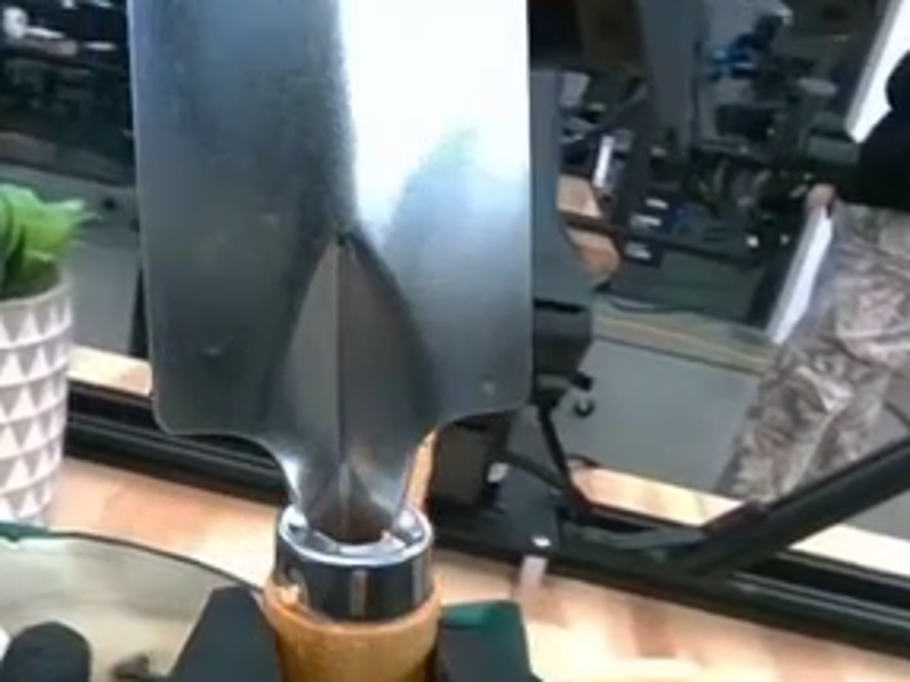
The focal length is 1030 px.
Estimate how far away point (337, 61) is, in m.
0.083
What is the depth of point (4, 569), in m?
0.225
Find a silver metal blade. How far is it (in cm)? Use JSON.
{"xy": [325, 23], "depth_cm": 8.2}
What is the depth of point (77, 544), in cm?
23.6
